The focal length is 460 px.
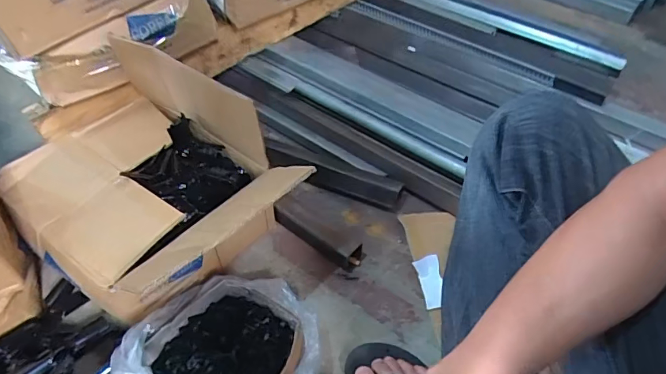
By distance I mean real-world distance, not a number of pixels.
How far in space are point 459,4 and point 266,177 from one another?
0.787 meters

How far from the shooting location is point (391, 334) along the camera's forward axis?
674 millimetres

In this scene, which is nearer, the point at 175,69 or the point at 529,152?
the point at 529,152

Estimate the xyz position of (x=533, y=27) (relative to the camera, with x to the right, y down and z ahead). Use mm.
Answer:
(470, -373, 1100)

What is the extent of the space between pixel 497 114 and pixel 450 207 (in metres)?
0.392

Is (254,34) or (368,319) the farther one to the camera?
(254,34)

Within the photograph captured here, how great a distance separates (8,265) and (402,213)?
1.918ft

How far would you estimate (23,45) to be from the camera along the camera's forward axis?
26.14 inches

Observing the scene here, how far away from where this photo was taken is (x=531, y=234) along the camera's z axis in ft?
1.363

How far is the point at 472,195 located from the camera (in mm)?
466

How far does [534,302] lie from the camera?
33.6 centimetres

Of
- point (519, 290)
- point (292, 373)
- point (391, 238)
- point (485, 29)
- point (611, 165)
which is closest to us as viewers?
point (519, 290)

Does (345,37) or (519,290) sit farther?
(345,37)

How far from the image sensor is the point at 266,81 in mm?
1001

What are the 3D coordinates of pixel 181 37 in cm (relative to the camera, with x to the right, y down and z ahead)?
(-26.7, -26.3, 82.3)

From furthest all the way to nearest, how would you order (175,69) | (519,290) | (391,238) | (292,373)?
(391,238)
(175,69)
(292,373)
(519,290)

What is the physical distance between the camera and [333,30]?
3.712 feet

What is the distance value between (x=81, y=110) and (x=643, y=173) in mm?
834

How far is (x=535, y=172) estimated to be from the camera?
40.9 cm

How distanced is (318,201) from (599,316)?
0.560m

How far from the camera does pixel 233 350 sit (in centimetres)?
59.6

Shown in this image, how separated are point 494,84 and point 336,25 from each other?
409mm

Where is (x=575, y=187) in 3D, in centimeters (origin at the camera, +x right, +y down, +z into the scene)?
(21.2, 0.0, 40.3)
